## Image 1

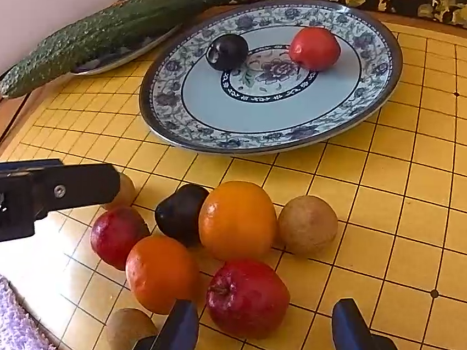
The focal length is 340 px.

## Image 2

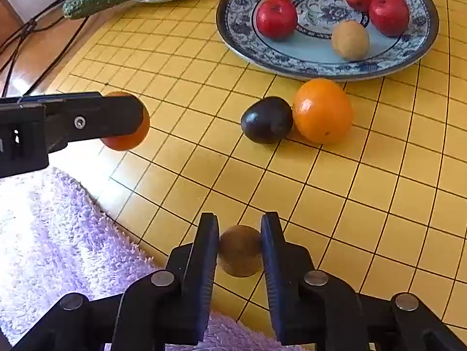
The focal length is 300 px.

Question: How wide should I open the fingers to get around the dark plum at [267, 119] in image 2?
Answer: 29mm

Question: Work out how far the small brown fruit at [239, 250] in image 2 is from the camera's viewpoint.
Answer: 122mm

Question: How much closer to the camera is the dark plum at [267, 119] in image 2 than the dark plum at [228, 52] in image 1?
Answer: 48mm

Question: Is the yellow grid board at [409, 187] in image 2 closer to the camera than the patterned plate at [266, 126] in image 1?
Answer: Yes

